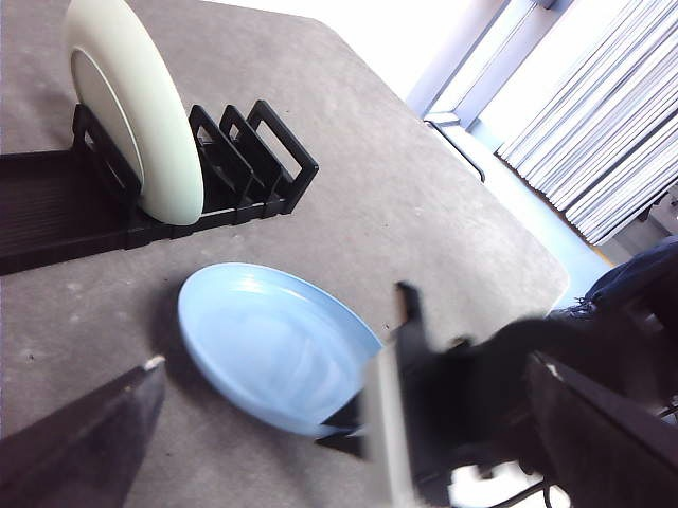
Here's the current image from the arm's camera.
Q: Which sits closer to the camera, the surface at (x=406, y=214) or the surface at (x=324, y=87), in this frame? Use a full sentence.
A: The nearer to the camera, of the surface at (x=406, y=214) and the surface at (x=324, y=87), is the surface at (x=406, y=214).
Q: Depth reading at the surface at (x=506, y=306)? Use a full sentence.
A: The estimated depth of the surface at (x=506, y=306) from the camera is 74.2 centimeters.
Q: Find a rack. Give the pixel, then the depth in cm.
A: (x=250, y=143), 59.5 centimeters
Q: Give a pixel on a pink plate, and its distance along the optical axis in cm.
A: The camera can't see the pink plate from here.
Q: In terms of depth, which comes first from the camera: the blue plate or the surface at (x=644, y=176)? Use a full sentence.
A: Comparing the blue plate and the surface at (x=644, y=176), the smaller distance from the camera belongs to the blue plate.
